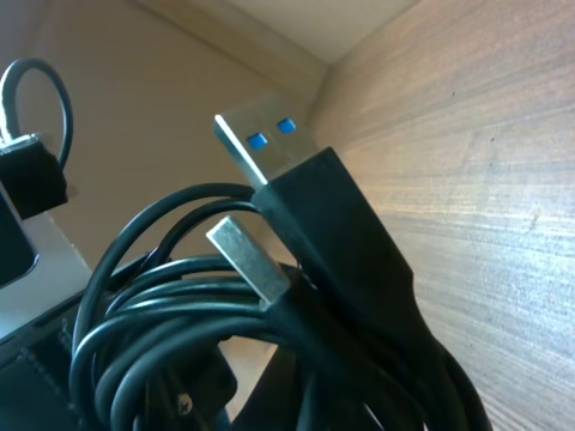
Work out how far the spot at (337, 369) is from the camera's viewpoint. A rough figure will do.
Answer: About 74 mm
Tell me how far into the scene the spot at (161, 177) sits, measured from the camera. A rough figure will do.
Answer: About 889 mm
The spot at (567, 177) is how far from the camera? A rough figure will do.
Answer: About 278 mm
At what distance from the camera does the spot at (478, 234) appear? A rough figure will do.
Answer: About 335 mm
